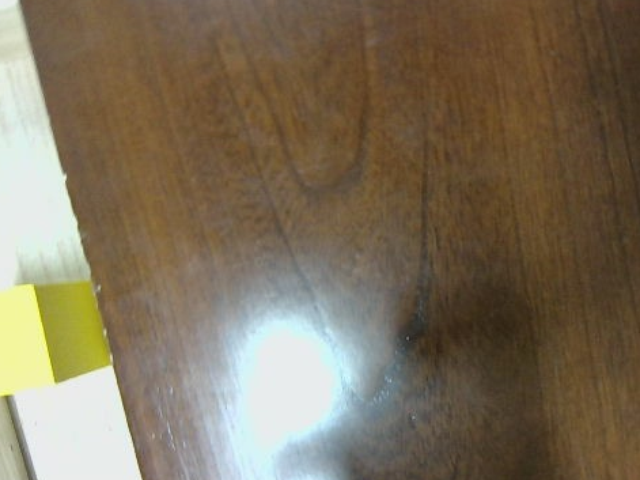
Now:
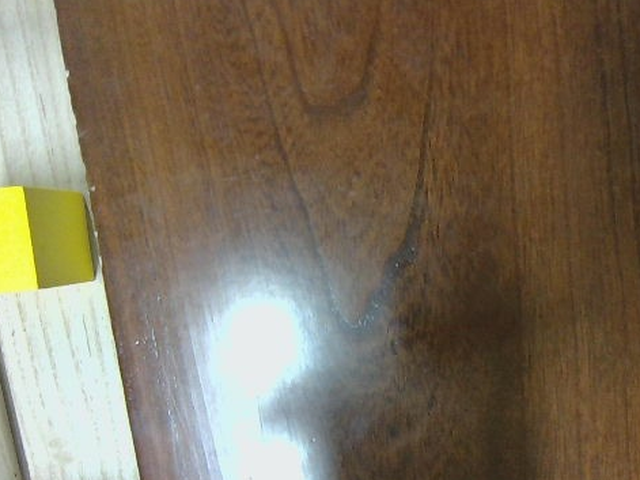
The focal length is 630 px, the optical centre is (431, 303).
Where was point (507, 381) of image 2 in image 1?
[532, 447]
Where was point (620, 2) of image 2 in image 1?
[612, 52]
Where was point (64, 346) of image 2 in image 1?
[87, 433]
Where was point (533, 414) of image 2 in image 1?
[562, 479]
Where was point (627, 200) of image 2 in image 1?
[638, 252]
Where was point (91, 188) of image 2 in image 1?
[97, 287]
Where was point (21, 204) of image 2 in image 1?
[32, 302]
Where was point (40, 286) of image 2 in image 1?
[57, 380]
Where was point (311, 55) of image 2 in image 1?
[304, 136]
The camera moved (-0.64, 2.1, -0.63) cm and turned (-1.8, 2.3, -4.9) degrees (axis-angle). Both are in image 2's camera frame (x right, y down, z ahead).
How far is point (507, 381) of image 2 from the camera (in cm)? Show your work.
Same point in image 1: (532, 447)
Lens distortion: small
Without the rotation = (532, 447) rotated by (1.8, -2.3, 4.9) degrees = (494, 433)
Parallax in y = 433 − 381 = 52 px
Pixels from centre = 433 − 303 = 130 px
Depth = (focal length × move down − pixels from centre × move ahead) ÷ parallax = (630 × 2.1 − 130 × (-0.63)) ÷ 52 = (1323 − (-81.9)) ÷ 52 = 1404.9 ÷ 52 = 27.0 cm
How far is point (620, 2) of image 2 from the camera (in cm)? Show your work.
Same point in image 1: (612, 52)
Lens distortion: small
Without the rotation = (612, 52) rotated by (1.8, -2.3, 4.9) degrees = (609, 47)
Parallax in y = 47 − 2 = 45 px
Pixels from centre = 47 − 303 = -256 px
Depth = (focal length × move down − pixels from centre × move ahead) ÷ parallax = (630 × 2.1 − (-256) × (-0.63)) ÷ 45 = (1323 − 161.28) ÷ 45 = 1161.72 ÷ 45 = 25.8 cm
